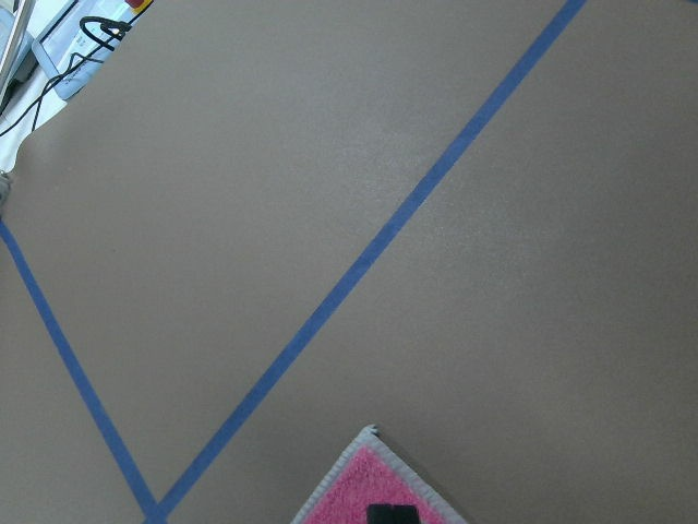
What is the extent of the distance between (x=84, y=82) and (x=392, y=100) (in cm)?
52.4

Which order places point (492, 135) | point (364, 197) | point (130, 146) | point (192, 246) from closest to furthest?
point (492, 135), point (364, 197), point (192, 246), point (130, 146)

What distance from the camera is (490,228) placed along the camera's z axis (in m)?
0.26

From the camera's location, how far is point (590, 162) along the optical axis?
245mm

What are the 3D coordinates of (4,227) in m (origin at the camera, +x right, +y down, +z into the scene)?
(-0.327, -0.031, 0.476)

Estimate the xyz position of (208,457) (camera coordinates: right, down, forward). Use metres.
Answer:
(-0.078, 0.109, 0.278)

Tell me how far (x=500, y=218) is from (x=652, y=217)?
67 millimetres

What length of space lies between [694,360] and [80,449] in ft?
1.13

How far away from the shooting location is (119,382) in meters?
0.33

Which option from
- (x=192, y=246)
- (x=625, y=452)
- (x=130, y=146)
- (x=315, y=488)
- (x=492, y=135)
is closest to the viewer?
(x=625, y=452)

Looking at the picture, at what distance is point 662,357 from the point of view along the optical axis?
0.20 metres

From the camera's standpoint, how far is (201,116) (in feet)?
1.32

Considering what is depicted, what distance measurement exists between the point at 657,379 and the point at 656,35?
0.571 feet

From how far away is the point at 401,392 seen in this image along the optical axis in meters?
0.24

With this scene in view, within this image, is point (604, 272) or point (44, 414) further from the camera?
point (44, 414)

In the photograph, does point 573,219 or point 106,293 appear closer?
point 573,219

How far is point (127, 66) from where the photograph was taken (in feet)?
1.60

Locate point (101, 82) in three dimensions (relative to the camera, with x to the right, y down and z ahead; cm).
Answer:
(-24.5, -17.6, 49.7)

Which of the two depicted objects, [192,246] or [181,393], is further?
[192,246]

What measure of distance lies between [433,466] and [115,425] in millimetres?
209

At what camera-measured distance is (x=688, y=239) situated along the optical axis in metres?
0.21

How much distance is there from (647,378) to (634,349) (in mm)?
12

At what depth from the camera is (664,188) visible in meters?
0.23
